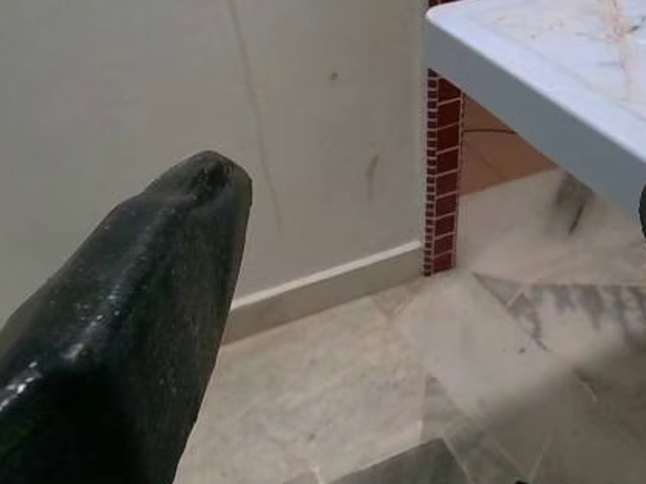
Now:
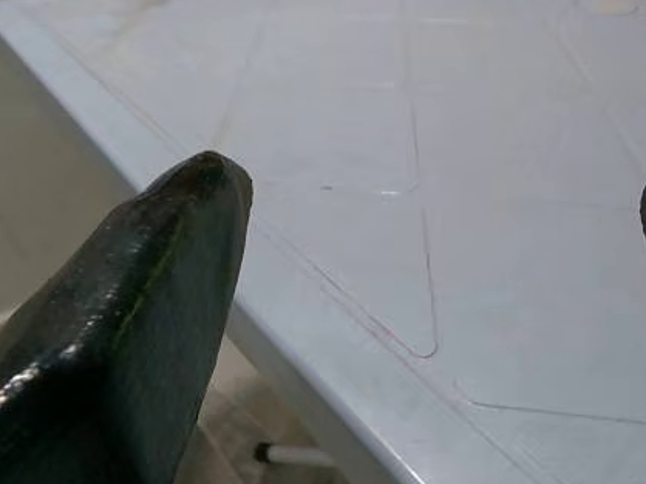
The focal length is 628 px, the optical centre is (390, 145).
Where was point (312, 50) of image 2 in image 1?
out of view
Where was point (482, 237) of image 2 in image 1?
out of view
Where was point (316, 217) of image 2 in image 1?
out of view
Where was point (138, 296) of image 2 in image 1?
on the gripper
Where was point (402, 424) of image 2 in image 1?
out of view
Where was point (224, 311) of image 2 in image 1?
on the gripper
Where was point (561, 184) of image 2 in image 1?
out of view
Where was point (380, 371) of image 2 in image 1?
out of view
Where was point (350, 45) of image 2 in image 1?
out of view
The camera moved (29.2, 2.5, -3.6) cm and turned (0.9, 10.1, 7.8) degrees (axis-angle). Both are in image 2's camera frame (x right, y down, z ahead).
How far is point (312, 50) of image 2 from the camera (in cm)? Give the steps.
Match in image 1: out of view, so can't triangulate
Depth by eye: about 45.4 cm
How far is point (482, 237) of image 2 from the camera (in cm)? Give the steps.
Match in image 1: out of view, so can't triangulate
Depth by eye: about 27.7 cm
